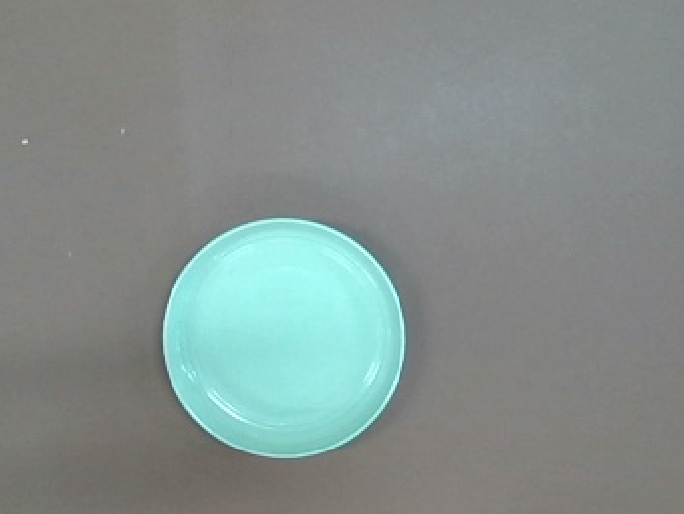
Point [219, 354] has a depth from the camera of 64 centimeters.
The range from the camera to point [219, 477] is 65 centimeters.
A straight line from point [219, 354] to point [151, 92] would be 22 centimeters long.
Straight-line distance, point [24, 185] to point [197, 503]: 31 centimeters.
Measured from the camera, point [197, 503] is 65 centimeters away.
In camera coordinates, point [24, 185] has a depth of 63 centimeters.
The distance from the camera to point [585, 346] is 65 centimeters.
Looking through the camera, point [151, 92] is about 63 centimeters away.
